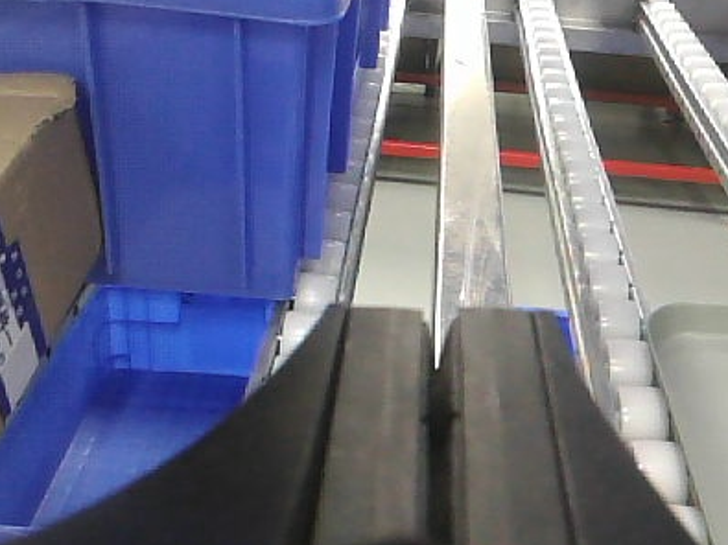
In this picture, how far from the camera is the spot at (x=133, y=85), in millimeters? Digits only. 407
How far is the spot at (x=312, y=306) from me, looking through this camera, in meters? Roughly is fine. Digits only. 0.50
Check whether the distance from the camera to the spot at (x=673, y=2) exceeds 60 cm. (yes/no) yes
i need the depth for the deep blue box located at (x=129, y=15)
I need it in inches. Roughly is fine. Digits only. 15
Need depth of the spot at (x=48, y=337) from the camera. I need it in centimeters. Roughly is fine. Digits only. 43
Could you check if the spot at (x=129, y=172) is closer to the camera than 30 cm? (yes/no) no
